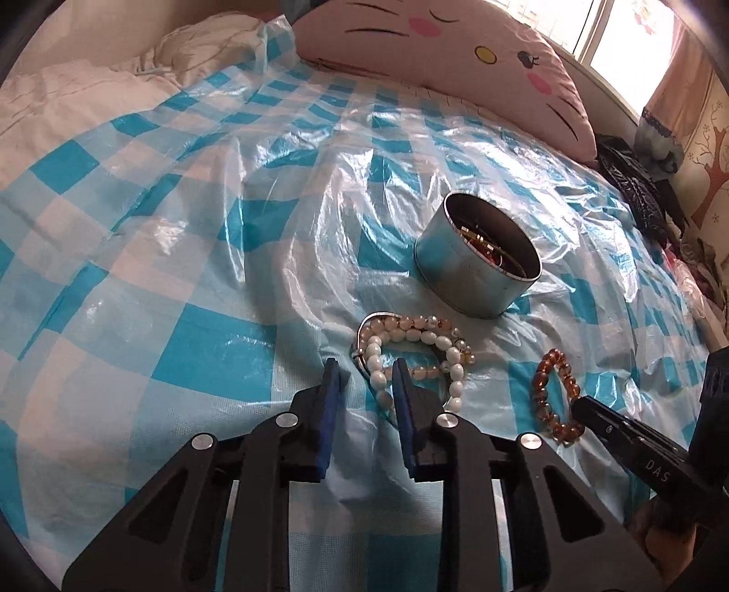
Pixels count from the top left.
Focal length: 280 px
Input: does the spot at (576, 286) sit closer to the lens than the spot at (161, 285) does
Output: No.
Input: distance from camera to the spot at (165, 365)? I need it in cm.
Output: 11.0 cm.
Input: distance camera the spot at (499, 109)
I need it in cm.
Output: 64.2 cm.
Input: how far away is the spot at (381, 318) from the camera in this shot
I need it in cm.
Output: 17.0 cm.
Input: Is distance camera to the spot at (302, 299) smaller than 40 cm?
Output: Yes.
Input: At what distance from the camera does the spot at (279, 251) appear? I need it in cm.
Output: 17.5 cm.
Input: Any idea how far the spot at (161, 285) is from the spot at (576, 286)? I need it in cm.
Output: 37.7 cm.
